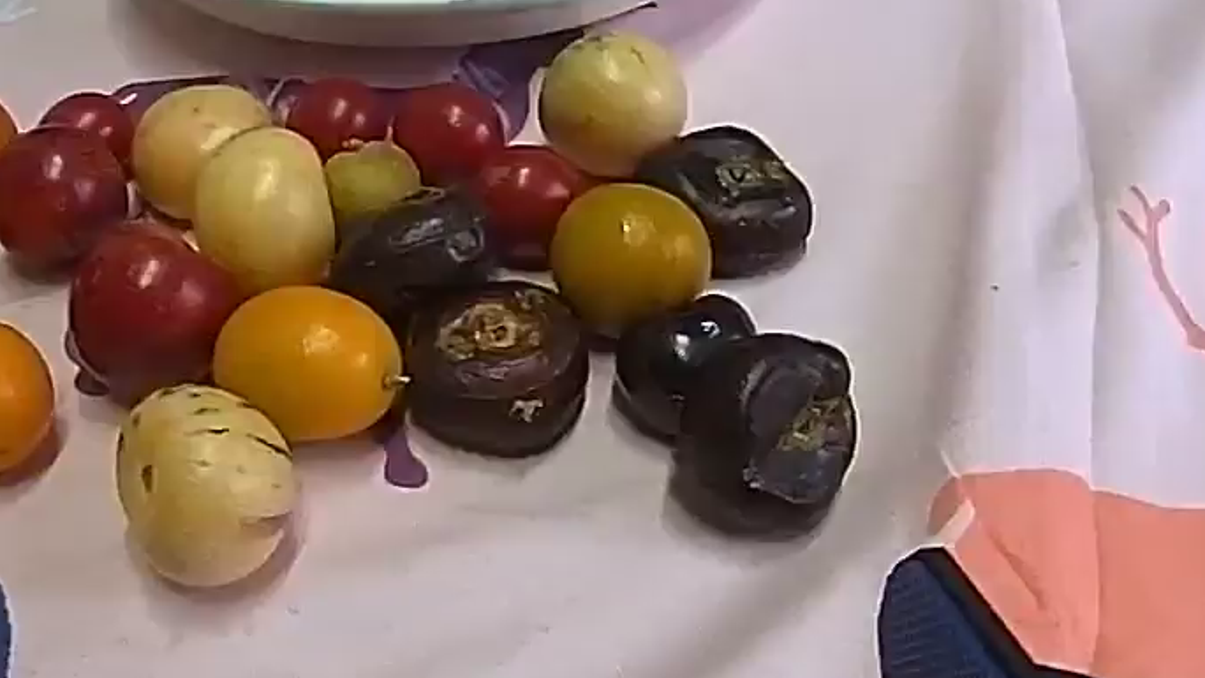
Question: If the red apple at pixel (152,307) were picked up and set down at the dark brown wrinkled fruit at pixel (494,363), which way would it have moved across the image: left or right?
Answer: right

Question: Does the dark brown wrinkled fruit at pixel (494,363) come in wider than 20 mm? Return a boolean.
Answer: true

